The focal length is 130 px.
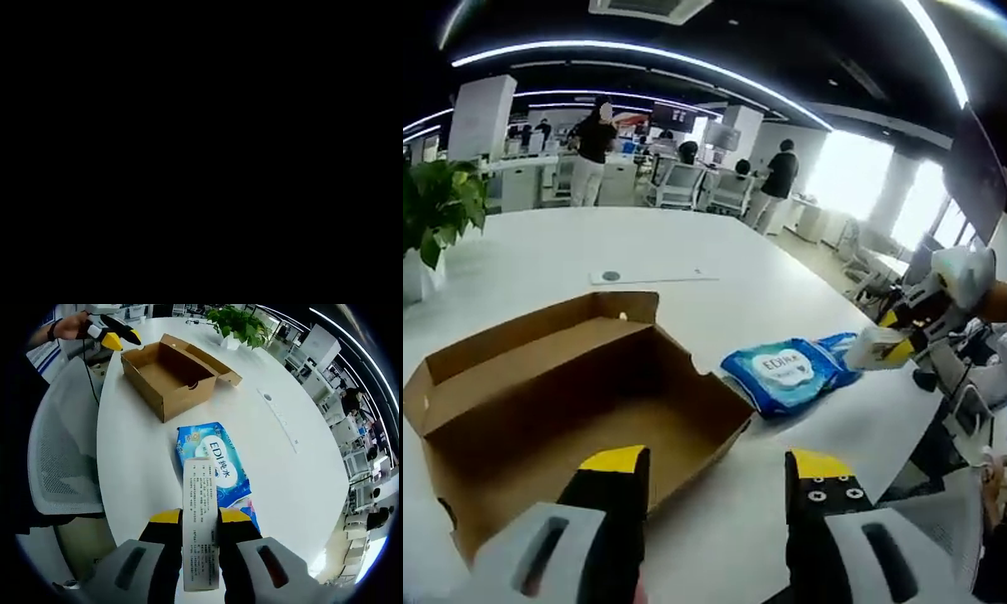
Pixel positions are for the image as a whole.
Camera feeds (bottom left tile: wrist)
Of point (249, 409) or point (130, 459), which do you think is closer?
point (130, 459)

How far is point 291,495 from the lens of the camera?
0.30m

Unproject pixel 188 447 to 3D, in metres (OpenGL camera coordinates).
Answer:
(-0.023, 0.008, -0.254)

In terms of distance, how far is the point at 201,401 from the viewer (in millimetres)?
350

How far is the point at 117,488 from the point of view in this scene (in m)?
0.23

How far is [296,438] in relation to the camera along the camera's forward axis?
397mm

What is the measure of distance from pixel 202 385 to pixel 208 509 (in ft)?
0.90

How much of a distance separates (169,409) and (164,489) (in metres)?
0.17

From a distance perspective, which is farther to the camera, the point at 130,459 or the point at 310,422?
the point at 310,422

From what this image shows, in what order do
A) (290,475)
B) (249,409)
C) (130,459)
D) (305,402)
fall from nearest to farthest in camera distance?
1. (130,459)
2. (290,475)
3. (249,409)
4. (305,402)

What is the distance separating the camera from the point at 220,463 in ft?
0.83

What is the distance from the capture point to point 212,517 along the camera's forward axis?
92 mm

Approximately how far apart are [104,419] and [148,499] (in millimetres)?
244

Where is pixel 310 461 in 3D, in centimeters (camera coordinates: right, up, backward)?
(42.2, -3.6, -37.2)

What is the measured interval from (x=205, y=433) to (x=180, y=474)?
0.328 ft

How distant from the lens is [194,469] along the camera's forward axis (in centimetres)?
11.2

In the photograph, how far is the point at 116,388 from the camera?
1.076ft
